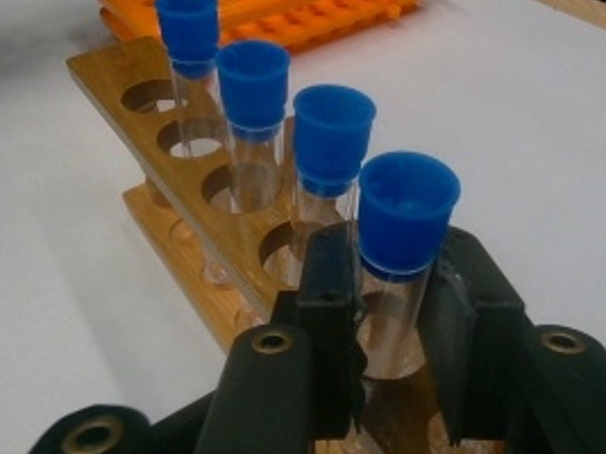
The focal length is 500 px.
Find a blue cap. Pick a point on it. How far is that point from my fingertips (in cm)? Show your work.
Where the fingertips would meet: pixel (378, 268), depth ≈ 11.2 cm
Blue cap: pixel (334, 110), depth ≈ 8.6 cm
Ahead = object depth - fingertip depth = 8.6 - 11.2 = -2.6 cm
Right of the fingertips ≈ -1.0 cm
Down from the fingertips ≈ -2.9 cm
Total distance = √(ahead² + right² + down²) = √((-2.6)² + (-1.0)² + (-2.9)²) = 4.0 cm
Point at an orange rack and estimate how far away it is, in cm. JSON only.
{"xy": [296, 7], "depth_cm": 33.7}
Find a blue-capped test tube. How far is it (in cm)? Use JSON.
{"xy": [389, 228], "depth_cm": 7.4}
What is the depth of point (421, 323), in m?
0.092
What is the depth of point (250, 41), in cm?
11.1
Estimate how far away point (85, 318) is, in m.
0.211
